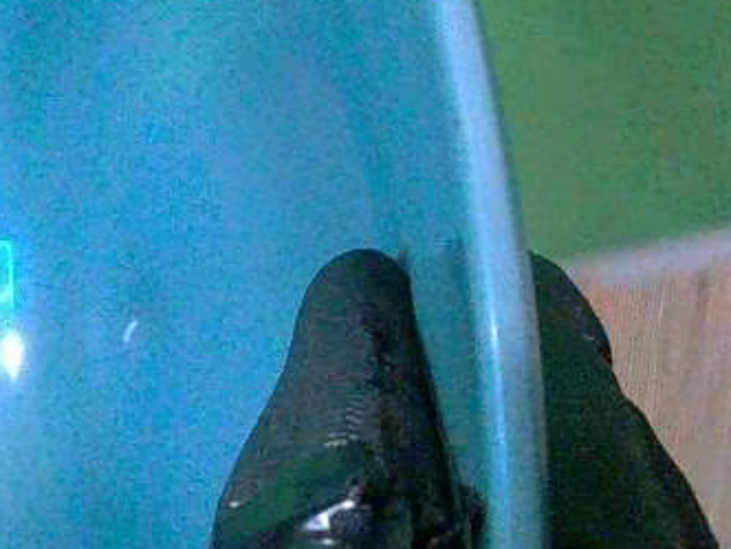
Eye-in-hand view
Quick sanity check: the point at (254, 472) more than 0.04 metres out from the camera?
Yes.
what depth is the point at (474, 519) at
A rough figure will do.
About 6 centimetres.
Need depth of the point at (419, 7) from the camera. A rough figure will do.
About 6 centimetres.
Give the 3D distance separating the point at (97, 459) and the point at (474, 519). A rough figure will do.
About 15 centimetres.
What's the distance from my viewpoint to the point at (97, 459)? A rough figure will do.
About 20 centimetres.
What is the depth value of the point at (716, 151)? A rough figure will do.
About 21 centimetres.
